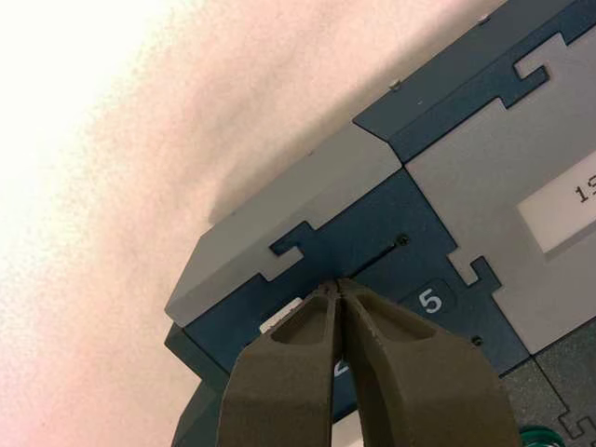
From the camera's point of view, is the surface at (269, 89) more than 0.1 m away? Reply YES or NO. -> YES
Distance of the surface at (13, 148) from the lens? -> 0.211 m
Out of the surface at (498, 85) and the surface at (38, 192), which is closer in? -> the surface at (498, 85)
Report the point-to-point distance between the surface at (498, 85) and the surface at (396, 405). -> 0.107 m
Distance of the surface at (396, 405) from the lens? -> 0.073 m
